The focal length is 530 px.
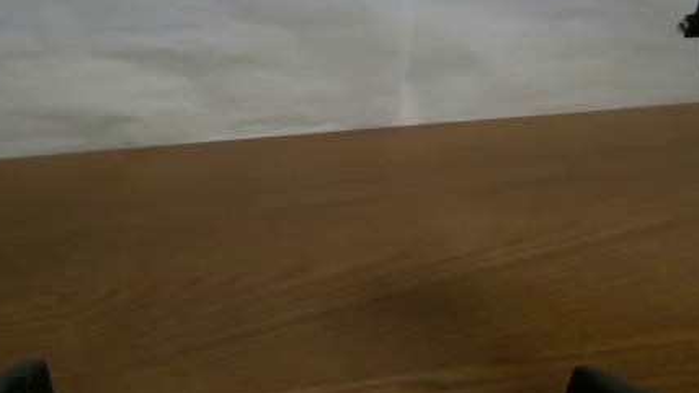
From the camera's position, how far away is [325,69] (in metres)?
0.621

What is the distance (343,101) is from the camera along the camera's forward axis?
0.646 metres

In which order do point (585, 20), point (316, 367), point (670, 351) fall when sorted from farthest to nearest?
point (585, 20) > point (670, 351) > point (316, 367)

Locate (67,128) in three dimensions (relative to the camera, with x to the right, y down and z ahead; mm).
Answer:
(-321, -78, 575)

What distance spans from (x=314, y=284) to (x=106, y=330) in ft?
0.492

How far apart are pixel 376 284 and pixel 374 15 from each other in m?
0.340

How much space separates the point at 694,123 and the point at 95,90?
0.739 metres

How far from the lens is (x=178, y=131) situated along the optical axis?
2.009ft

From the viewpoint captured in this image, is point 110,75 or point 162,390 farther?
point 110,75

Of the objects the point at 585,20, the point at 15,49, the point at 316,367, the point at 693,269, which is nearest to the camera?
the point at 316,367

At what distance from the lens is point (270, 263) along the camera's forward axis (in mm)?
419

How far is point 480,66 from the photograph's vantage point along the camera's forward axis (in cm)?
66.9

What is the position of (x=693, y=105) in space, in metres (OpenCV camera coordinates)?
(0.477, -0.127, 0.778)

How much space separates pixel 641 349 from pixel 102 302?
36.9 centimetres

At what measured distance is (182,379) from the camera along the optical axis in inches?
12.30

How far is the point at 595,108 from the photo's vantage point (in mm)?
746

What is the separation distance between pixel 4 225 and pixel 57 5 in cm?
23.1

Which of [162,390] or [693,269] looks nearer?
[162,390]

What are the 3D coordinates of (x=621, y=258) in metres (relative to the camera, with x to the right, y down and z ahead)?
(0.219, 0.051, 0.447)

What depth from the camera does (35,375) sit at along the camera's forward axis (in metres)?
0.089

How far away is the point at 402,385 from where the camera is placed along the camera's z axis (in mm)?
319

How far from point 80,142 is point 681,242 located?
2.004 ft
